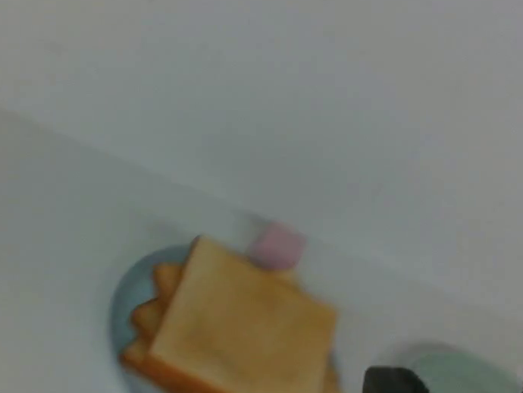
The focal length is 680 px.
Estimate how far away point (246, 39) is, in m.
0.510
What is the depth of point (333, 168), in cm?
59.2
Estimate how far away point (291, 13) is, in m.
0.493
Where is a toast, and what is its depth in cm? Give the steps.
Pixel: (243, 338)
Edges: (171, 303), (323, 379)
Apparent span = sqrt((323 - 171)^2 + (379 - 303)^2) = 170 px
Actual span ≈ 13.2 cm
Distance from the camera = focal length * actual span / apparent span = 680 * 13.2 / 170 = 52.8 cm
